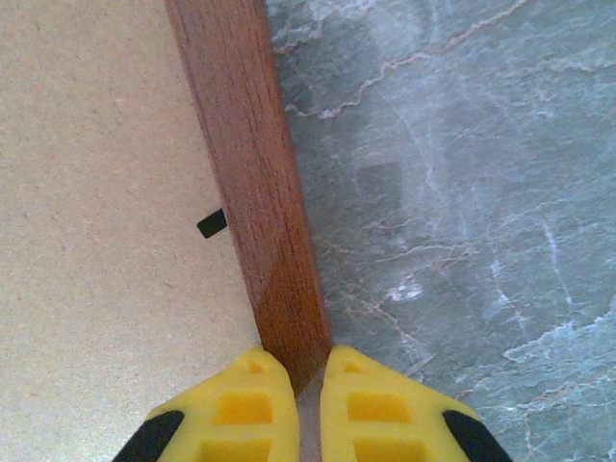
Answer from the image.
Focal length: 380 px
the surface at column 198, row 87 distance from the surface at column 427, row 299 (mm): 75
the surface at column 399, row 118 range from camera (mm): 83
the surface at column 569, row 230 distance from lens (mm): 94
